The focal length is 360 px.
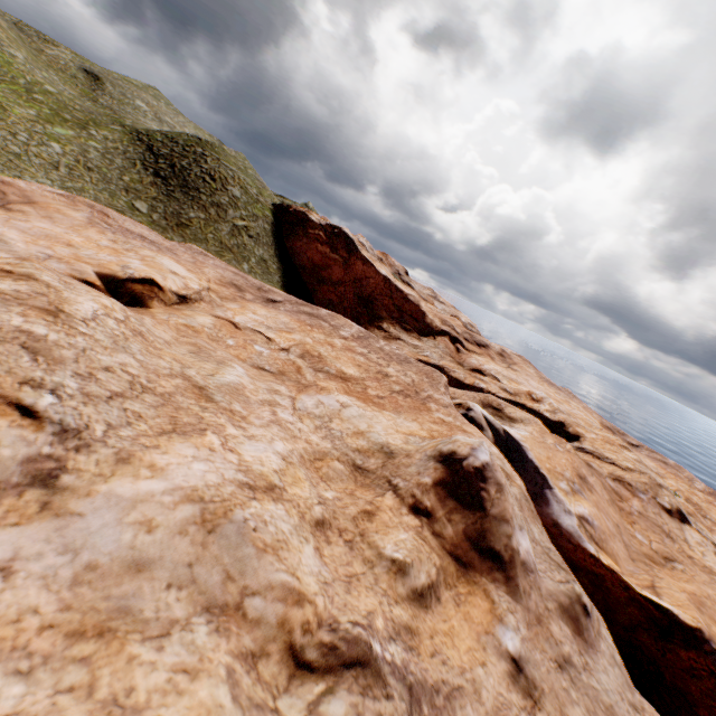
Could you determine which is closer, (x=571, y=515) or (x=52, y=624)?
(x=52, y=624)

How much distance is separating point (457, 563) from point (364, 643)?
5320mm

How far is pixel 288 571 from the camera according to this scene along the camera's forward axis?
842 centimetres

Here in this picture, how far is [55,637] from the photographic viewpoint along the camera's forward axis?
5.57 metres

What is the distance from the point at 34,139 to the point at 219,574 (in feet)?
125

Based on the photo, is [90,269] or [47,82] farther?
[47,82]

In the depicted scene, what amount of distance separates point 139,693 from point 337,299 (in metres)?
36.5

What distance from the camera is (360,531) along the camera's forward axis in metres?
11.3

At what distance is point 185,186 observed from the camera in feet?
115

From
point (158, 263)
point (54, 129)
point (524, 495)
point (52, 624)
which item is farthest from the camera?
point (54, 129)

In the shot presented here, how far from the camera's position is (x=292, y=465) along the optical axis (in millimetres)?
12562

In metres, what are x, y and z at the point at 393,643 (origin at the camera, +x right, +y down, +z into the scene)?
(0.84, 6.77, 8.48)

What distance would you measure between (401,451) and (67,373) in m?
11.8

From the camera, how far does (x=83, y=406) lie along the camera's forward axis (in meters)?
9.30

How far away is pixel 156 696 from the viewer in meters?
5.36

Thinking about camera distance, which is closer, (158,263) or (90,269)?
(90,269)

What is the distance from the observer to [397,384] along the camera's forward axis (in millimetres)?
22359

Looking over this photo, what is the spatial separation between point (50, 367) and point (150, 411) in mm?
2710

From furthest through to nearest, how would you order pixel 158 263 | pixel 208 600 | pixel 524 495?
pixel 158 263, pixel 524 495, pixel 208 600

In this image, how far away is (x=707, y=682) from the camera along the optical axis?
14.9 meters

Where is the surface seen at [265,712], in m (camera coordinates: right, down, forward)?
(-1.58, 6.05, 6.11)

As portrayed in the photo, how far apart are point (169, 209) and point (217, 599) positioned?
34398 mm

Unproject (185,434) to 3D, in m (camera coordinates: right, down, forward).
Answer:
(-5.12, 2.27, 10.61)
